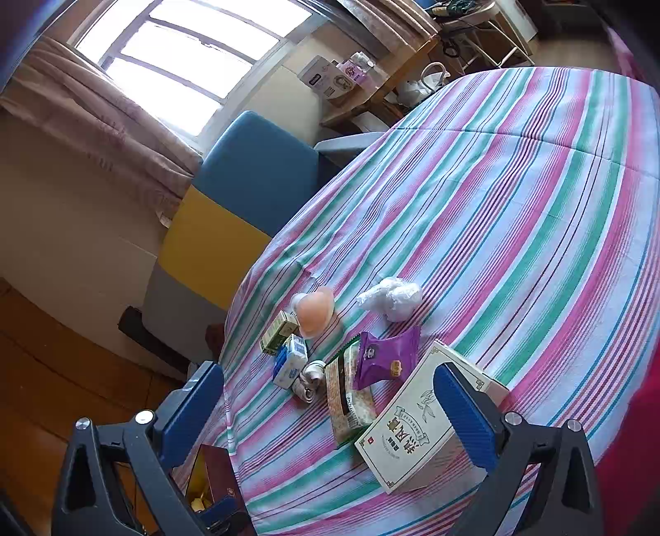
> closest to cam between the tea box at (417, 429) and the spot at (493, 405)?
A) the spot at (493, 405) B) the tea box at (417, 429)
A
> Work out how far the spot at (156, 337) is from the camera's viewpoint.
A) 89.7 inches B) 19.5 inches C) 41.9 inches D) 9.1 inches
C
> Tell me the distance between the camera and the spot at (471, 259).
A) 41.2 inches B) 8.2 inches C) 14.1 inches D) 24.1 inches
B
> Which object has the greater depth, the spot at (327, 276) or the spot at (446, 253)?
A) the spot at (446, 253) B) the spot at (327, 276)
B
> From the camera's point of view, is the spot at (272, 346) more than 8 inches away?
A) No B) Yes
B
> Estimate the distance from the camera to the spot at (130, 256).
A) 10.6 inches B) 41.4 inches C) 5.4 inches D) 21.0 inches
B
